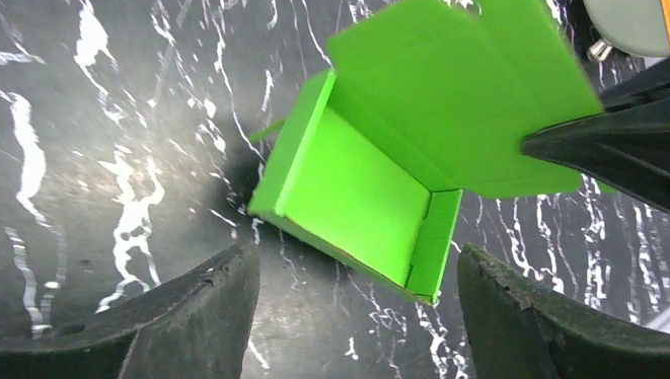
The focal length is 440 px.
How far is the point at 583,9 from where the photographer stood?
0.535 meters

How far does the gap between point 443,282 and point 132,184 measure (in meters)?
0.242

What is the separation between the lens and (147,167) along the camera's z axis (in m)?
0.246

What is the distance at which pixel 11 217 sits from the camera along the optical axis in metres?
0.213

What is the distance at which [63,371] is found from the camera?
0.054 m

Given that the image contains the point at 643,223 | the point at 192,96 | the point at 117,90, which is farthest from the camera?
the point at 643,223

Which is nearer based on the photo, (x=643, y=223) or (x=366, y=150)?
(x=366, y=150)

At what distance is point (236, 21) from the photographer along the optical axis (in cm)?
28.4

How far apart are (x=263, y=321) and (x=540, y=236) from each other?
305 millimetres

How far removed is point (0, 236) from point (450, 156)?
22.9cm

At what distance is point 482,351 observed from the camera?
113 millimetres

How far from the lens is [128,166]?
24.2 cm

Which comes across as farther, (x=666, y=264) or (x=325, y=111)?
(x=666, y=264)

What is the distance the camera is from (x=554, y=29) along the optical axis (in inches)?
6.40

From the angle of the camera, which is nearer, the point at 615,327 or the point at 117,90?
the point at 615,327

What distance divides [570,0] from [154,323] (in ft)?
1.980

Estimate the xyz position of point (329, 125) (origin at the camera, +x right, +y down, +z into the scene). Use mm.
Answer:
(-2, -36, 248)

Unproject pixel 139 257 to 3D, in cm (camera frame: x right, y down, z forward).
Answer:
(-10.4, 3.7, 23.9)

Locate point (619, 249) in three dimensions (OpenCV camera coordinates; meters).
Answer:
(0.358, 0.076, 0.523)

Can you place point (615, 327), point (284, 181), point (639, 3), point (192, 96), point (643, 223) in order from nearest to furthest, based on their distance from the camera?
1. point (615, 327)
2. point (284, 181)
3. point (192, 96)
4. point (639, 3)
5. point (643, 223)

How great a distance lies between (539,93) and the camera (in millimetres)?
190

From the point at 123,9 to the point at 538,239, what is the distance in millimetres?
402

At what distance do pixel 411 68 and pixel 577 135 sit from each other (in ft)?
0.268
